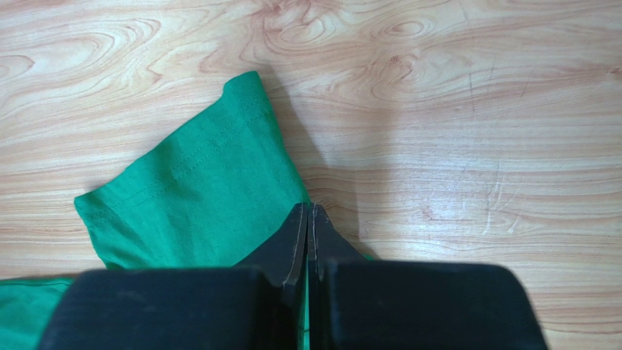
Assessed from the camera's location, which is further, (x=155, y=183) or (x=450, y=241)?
(x=155, y=183)

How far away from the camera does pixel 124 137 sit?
0.634 ft

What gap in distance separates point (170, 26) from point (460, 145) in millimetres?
163

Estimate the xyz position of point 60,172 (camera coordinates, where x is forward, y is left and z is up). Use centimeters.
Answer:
(21.2, 16.8, 0.1)

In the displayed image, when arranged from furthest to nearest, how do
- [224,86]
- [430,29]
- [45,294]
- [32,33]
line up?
[45,294], [32,33], [224,86], [430,29]

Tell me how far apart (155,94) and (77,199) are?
0.291 ft

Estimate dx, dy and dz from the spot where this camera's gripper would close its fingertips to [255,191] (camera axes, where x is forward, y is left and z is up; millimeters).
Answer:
(30, 29, 7)

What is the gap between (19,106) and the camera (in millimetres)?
204

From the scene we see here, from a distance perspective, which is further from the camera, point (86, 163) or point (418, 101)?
point (86, 163)

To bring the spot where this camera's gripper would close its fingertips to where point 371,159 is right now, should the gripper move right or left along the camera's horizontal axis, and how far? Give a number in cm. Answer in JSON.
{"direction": "right", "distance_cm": 3.5}

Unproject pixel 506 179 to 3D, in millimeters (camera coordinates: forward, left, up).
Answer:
(152, -98, -3)

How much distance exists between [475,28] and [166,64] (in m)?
0.16

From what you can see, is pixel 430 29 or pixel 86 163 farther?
pixel 86 163

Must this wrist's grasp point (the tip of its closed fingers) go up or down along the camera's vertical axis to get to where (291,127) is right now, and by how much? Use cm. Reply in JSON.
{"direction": "up", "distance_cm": 4.2}

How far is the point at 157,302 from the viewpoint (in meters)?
0.03

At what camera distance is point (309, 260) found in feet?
0.27

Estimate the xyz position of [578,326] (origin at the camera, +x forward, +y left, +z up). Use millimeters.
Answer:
(165, -144, -81)

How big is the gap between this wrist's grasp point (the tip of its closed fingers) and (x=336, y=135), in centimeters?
4.3

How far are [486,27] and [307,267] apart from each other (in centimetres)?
13.2

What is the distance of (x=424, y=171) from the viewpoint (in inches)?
6.30

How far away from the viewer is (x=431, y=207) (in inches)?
6.47

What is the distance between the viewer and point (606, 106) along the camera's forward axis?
0.14 metres

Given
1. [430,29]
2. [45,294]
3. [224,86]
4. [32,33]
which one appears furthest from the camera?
[45,294]

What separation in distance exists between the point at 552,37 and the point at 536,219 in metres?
0.08

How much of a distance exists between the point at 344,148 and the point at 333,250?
8.7 centimetres

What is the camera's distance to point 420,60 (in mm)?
146

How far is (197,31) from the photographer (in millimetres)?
165
